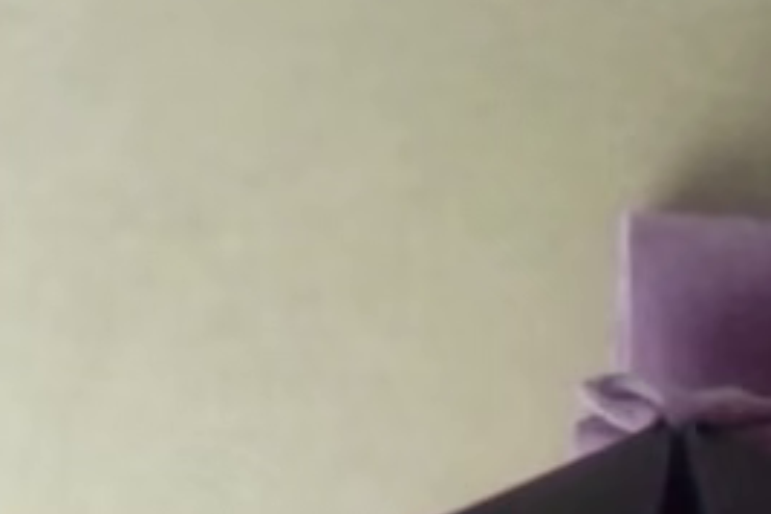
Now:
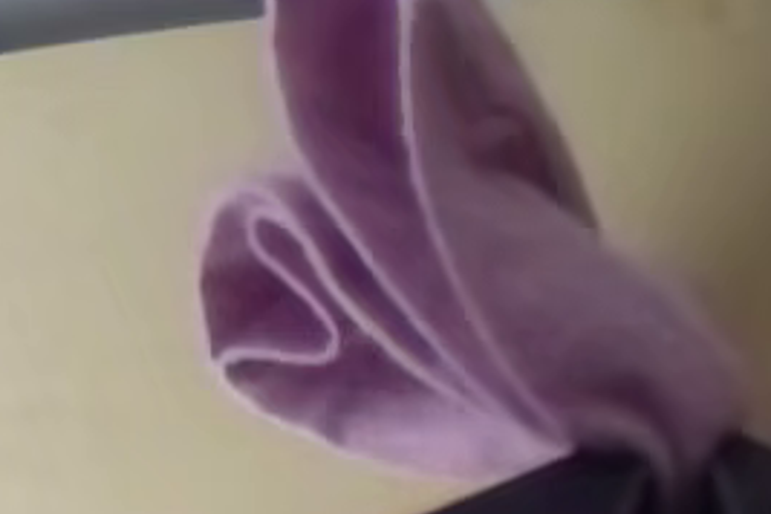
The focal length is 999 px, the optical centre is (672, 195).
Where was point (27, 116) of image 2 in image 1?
out of view
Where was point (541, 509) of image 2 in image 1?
on the gripper
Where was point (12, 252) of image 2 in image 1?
out of view
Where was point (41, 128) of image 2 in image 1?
out of view
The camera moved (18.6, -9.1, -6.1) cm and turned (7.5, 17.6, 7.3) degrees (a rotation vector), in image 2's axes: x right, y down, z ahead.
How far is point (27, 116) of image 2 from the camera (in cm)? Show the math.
Same point in image 1: out of view, so can't triangulate
Estimated depth: about 31.6 cm
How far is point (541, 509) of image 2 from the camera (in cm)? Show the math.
Same point in image 1: it moves with the camera, so can't triangulate
Estimated depth: about 7.7 cm
